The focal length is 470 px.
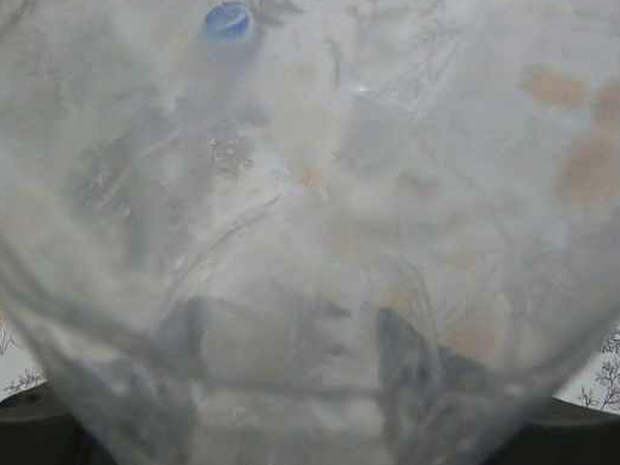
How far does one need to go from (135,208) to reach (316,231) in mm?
96

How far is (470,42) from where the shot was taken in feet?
0.86

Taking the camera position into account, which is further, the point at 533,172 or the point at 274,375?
the point at 533,172

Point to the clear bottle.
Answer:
(303,267)

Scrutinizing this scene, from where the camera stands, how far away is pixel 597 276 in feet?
0.74

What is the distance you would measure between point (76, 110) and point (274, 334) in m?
0.17

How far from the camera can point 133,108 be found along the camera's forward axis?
0.858ft

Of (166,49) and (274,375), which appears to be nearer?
(274,375)

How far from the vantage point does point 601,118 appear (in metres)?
0.25

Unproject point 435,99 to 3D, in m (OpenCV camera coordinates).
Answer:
(0.066, -0.070, 0.254)

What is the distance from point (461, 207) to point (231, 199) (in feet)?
0.38

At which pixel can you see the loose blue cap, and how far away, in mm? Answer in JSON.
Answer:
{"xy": [228, 20], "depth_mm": 274}

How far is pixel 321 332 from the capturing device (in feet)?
0.72

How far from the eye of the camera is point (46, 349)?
0.728ft

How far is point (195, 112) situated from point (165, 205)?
5.5 centimetres

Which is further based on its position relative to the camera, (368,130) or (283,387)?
(368,130)

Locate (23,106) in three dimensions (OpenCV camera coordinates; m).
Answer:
(-0.165, -0.072, 0.265)

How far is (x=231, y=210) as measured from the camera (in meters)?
0.24

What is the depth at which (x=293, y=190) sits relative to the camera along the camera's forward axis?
243 millimetres
